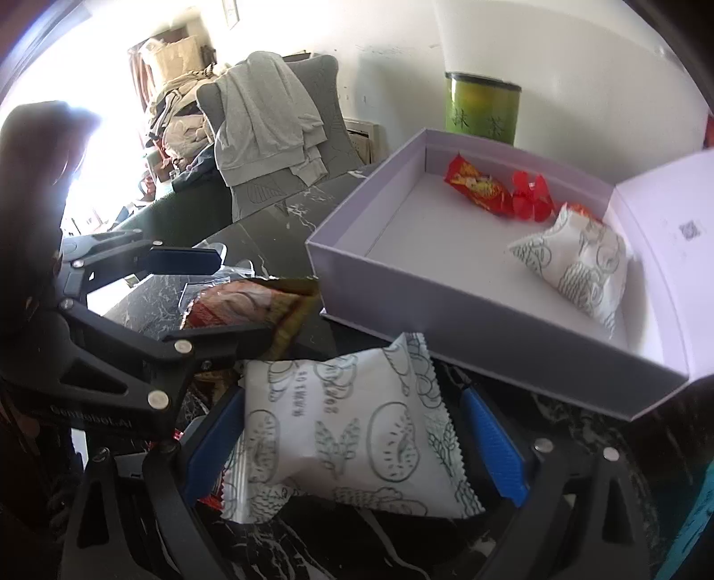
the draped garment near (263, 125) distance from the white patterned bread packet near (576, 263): 78.8 cm.
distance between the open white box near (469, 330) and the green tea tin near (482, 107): 23.4 cm.
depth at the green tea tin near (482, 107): 19.3 cm.
